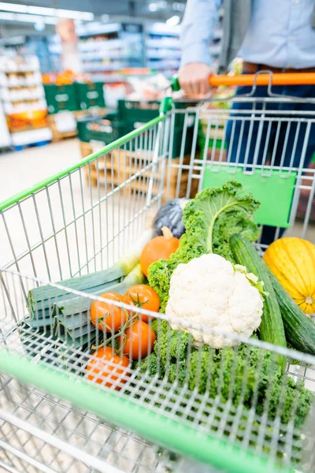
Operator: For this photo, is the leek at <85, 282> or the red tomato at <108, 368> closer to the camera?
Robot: The red tomato
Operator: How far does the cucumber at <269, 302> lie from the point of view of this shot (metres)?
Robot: 0.804m
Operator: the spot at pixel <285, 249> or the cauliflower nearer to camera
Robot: The cauliflower
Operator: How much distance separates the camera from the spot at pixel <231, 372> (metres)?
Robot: 0.625m
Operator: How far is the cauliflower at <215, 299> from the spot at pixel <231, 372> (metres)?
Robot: 0.137m
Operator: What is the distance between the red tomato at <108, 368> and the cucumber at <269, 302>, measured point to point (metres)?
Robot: 0.321m
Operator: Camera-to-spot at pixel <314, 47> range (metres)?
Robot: 0.986m
